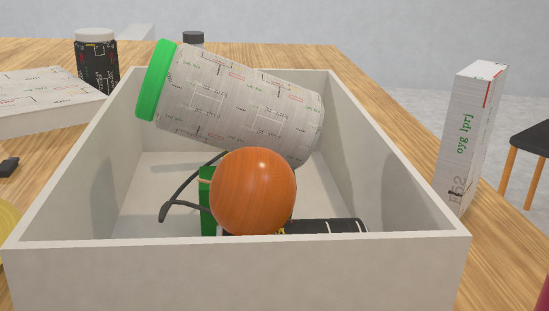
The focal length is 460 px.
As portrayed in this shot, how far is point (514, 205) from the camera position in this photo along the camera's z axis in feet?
7.237

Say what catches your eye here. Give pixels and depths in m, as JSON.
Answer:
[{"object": "USB stick", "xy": [6, 167], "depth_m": 0.551}, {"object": "box", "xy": [468, 132], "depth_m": 0.451}, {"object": "jar", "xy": [228, 104], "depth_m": 0.359}]

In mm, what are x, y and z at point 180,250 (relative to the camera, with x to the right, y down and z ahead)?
(-51, 52, 249)

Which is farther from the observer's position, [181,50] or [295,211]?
[295,211]

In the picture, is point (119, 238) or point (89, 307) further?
point (119, 238)

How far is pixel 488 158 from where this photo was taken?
2.694m

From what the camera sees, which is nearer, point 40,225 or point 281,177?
point 40,225

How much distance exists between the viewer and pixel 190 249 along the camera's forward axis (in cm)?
24.9

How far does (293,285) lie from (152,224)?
242mm

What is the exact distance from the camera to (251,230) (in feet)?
1.026

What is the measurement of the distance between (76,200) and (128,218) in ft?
0.450

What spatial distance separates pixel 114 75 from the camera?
820 millimetres

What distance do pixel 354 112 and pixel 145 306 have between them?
0.990 feet

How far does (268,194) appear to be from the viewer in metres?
0.304

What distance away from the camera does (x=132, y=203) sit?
19.76 inches

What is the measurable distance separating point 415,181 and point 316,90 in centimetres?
30.5

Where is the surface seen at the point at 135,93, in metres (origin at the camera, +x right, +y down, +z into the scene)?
(-0.175, -0.078, 0.577)

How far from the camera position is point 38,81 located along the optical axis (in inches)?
30.91
